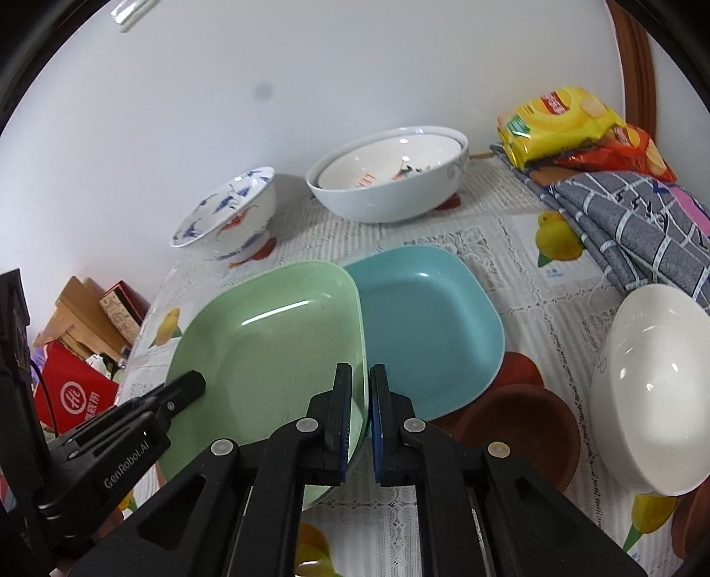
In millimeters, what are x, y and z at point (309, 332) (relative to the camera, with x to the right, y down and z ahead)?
(-32, 19, 166)

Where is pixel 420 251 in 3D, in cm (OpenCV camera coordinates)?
(4.8, -4.1, 21.8)

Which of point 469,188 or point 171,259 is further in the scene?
point 171,259

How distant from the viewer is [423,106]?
0.321m

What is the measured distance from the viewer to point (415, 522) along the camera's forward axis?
0.116 meters

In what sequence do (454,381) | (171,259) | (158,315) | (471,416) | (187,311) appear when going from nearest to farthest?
(471,416), (454,381), (187,311), (158,315), (171,259)

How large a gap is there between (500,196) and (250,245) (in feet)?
1.065

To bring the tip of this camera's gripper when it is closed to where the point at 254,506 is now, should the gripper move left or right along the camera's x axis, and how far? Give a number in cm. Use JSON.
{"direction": "left", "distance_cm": 2.4}

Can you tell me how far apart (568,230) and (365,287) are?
8.28 inches

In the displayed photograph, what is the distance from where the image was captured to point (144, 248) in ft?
1.574

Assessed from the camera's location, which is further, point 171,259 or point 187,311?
point 171,259

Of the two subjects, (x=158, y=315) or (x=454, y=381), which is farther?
(x=158, y=315)

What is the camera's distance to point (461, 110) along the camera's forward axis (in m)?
0.318

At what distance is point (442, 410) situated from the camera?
137 millimetres

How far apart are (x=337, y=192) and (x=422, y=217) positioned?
4.02 inches

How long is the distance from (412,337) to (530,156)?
0.280 metres

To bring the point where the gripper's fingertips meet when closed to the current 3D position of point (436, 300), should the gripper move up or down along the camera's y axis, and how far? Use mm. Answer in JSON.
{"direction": "up", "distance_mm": 38}

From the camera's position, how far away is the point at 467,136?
350 mm

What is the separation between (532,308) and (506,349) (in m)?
0.042

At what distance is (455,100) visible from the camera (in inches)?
12.15

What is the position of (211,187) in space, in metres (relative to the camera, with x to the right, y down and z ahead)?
(-0.267, -0.205, 0.401)

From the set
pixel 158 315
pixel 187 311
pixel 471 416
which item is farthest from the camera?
pixel 158 315

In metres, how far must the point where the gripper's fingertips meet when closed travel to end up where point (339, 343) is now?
0.030

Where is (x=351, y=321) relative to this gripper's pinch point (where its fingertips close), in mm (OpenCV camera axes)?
(-7, -26, 25)

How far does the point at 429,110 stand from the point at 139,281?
2.489 ft

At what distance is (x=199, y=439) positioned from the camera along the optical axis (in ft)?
0.445

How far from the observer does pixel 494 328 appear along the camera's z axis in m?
0.153
